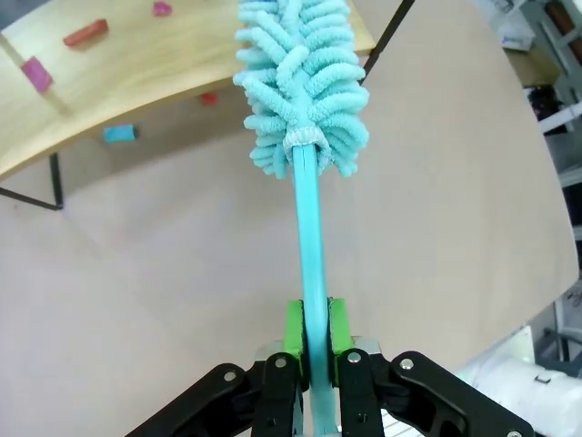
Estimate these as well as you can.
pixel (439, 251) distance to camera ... 43.4 centimetres
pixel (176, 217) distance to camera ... 39.0 centimetres
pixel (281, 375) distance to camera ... 9.7 centimetres
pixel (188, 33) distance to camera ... 25.1 centimetres
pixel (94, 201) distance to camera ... 37.6 centimetres
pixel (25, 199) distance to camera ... 28.4 centimetres
